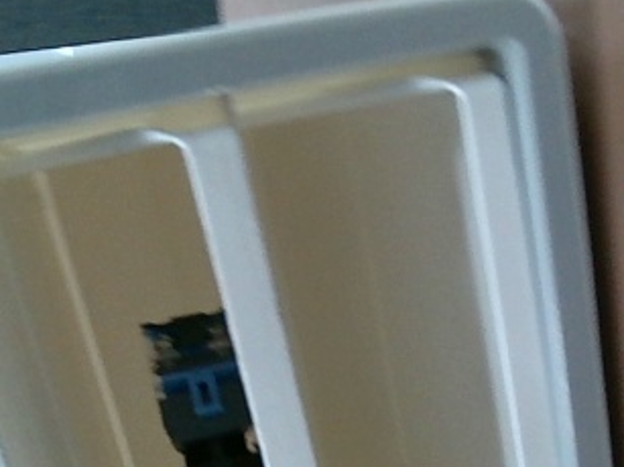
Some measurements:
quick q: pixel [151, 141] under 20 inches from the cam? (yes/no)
Yes.
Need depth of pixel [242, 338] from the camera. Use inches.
7
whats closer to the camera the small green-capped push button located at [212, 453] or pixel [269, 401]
pixel [269, 401]
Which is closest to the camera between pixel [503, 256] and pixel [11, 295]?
pixel [503, 256]
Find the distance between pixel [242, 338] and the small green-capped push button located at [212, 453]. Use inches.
3
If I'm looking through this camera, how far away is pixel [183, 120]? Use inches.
7
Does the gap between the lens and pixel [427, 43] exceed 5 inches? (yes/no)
Yes.
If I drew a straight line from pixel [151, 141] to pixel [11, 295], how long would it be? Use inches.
4
